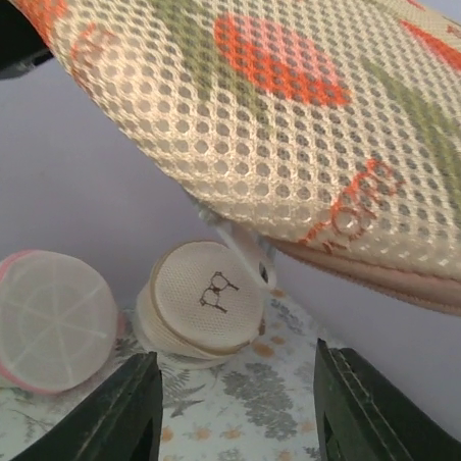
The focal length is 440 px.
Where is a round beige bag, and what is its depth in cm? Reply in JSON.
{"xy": [199, 312], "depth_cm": 55.1}
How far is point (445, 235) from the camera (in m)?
0.076
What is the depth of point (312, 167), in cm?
7.7
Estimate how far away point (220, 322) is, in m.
0.551
